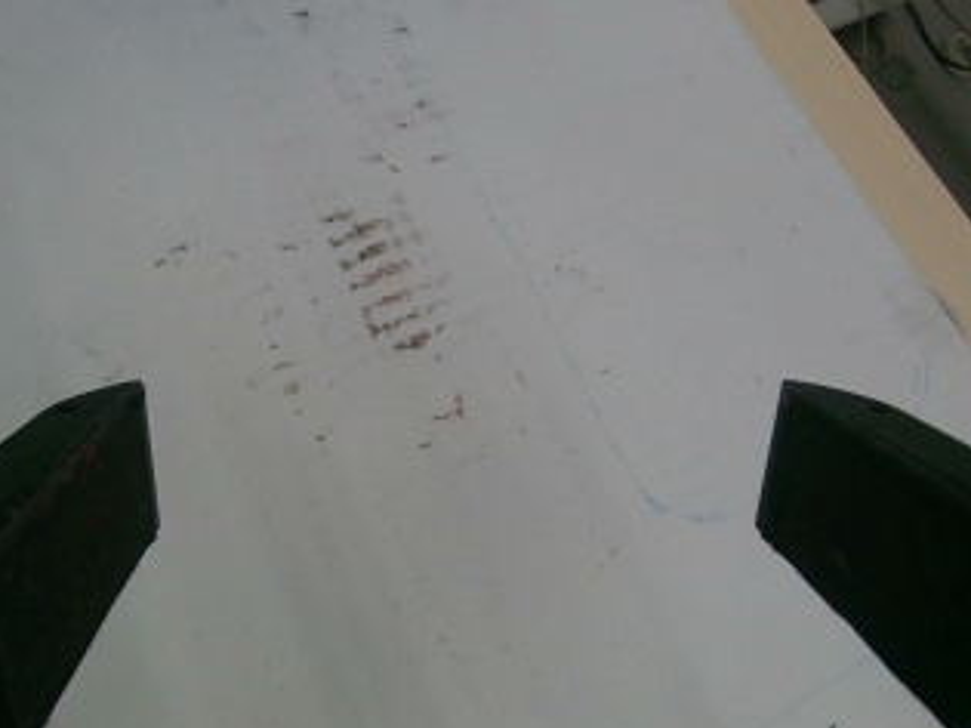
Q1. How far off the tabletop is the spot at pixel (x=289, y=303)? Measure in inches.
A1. 0.0

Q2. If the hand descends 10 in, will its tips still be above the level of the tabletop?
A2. No

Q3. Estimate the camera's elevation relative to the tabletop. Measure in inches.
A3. 10.0

